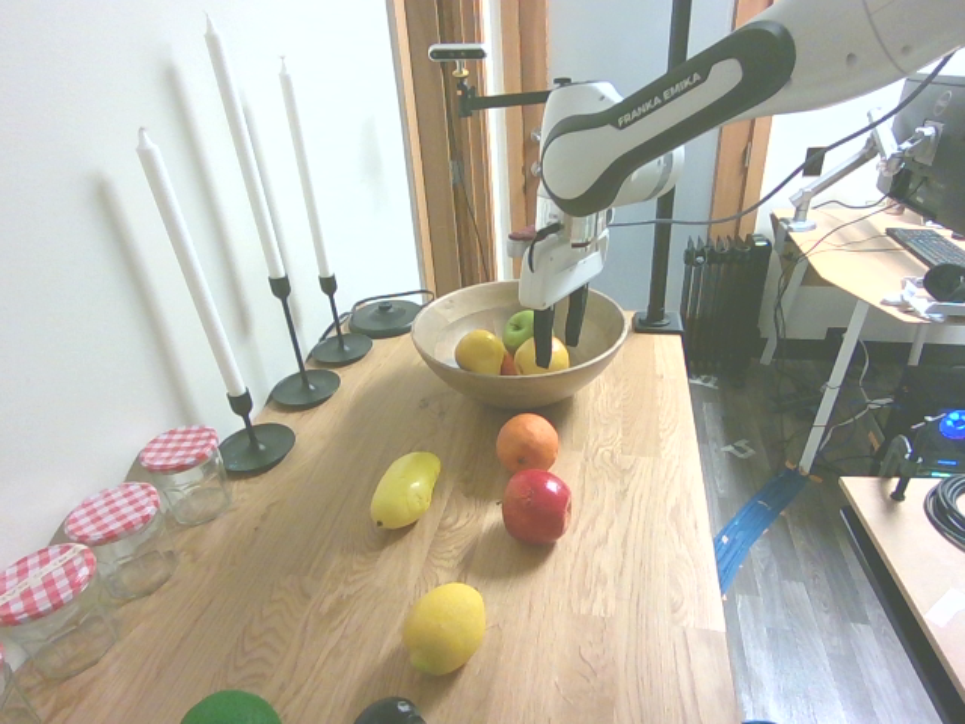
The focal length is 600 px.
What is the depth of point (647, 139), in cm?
54.2
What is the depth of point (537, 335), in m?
0.793
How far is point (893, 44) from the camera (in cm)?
45.3
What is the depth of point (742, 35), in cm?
47.7
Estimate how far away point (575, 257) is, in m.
0.777
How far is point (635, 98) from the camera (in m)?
0.540
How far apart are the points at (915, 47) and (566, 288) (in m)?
0.414
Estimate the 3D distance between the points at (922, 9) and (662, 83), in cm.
18.3
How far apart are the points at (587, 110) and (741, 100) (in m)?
0.218
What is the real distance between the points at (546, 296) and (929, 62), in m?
0.404
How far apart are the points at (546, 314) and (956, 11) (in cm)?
46.6
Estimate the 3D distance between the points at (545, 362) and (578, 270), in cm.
13.0
